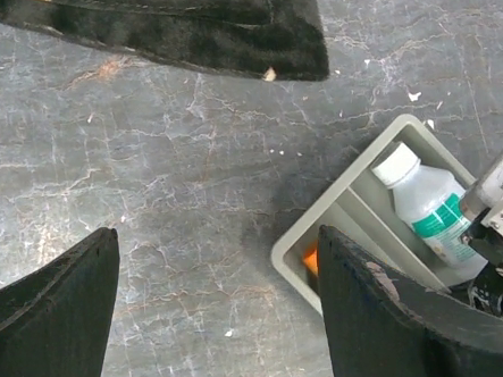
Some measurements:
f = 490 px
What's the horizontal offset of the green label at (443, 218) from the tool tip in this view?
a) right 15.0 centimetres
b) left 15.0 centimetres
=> a
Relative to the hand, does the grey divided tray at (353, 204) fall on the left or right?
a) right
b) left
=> a
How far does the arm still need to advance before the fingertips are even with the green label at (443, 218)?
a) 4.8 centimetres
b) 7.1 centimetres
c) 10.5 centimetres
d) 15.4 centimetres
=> c
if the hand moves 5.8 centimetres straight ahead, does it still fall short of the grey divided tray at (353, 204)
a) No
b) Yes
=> b
